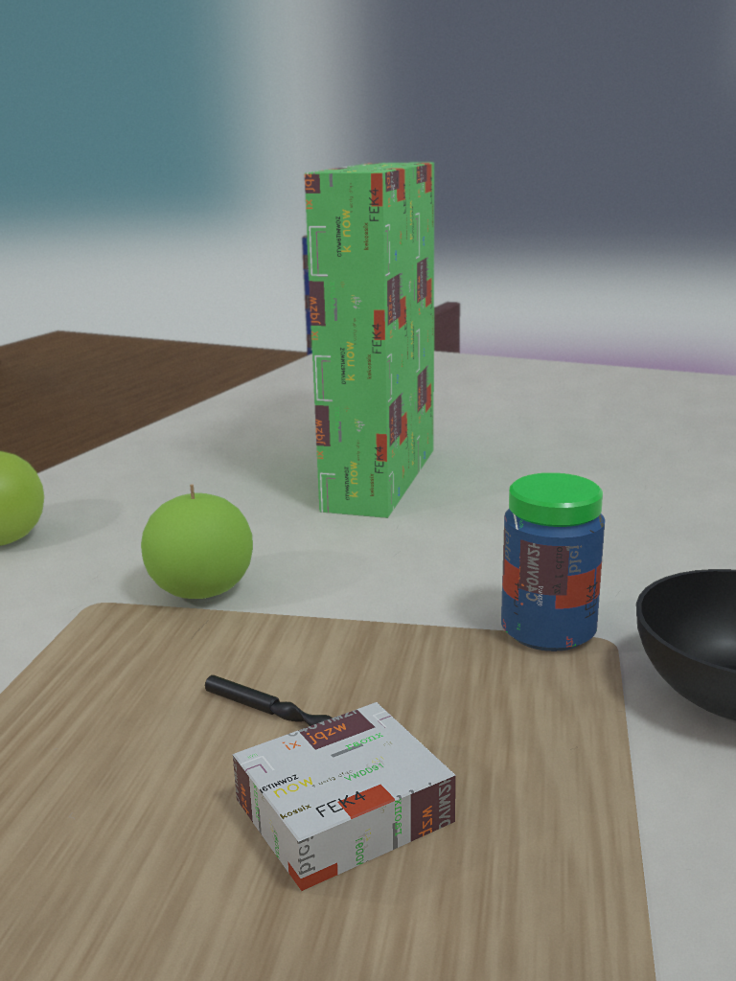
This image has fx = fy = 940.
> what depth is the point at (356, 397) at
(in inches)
29.9 in
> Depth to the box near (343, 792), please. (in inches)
16.6 in
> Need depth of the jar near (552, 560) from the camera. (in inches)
21.9 in
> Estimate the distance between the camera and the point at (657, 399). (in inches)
43.7 in
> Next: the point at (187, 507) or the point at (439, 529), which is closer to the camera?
the point at (187, 507)
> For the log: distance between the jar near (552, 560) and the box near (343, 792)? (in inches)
8.0 in
